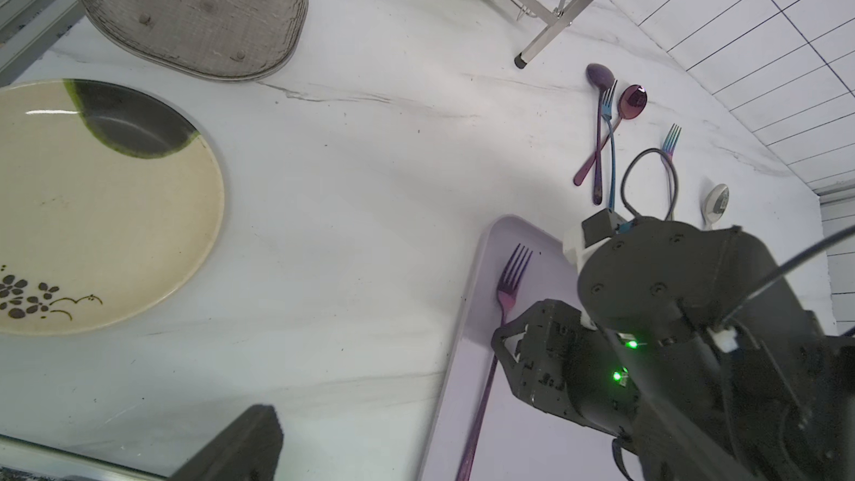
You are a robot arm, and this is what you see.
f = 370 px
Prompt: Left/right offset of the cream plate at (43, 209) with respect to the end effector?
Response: 9.4 inches to the left

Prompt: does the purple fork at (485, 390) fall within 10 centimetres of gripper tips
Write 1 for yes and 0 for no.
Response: 0

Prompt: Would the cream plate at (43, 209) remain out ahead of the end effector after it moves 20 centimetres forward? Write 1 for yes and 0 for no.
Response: 0

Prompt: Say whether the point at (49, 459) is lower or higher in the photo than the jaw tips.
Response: lower

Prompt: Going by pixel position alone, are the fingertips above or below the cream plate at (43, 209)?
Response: below

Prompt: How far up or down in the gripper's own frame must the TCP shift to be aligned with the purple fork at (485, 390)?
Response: 7.7 inches down

